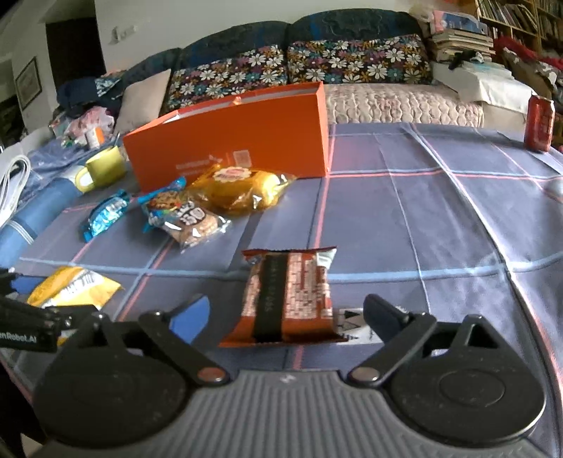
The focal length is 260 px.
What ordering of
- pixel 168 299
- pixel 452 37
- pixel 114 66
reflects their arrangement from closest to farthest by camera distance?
pixel 168 299, pixel 452 37, pixel 114 66

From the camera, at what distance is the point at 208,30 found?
4.481ft

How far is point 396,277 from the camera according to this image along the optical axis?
17.4 centimetres

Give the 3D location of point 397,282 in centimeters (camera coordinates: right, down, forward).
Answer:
(7.5, 3.4, 17.0)

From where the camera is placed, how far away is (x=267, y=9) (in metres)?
1.247

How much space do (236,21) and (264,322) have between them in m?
1.929

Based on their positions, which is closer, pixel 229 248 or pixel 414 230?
pixel 414 230

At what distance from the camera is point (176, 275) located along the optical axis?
211 millimetres

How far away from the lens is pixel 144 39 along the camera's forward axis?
4.681 ft

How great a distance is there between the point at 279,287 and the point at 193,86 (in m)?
1.512

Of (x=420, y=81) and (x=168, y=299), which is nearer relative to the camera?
(x=168, y=299)

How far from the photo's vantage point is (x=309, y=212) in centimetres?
25.7

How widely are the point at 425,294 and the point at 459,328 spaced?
9.3 cm

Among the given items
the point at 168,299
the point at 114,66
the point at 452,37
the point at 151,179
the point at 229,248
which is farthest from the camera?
the point at 114,66

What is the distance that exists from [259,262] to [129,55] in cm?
242.6

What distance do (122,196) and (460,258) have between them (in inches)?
17.08

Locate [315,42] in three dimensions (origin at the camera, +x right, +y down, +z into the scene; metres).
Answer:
(0.138, -1.040, 1.151)

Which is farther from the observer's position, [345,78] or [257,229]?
[345,78]

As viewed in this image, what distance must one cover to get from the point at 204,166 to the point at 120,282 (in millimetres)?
179

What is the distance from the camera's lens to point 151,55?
4.921 ft

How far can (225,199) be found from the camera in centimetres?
26.2

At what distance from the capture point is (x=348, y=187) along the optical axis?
0.285m

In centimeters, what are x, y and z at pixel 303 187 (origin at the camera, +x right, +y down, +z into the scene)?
(1.6, -5.2, 29.8)
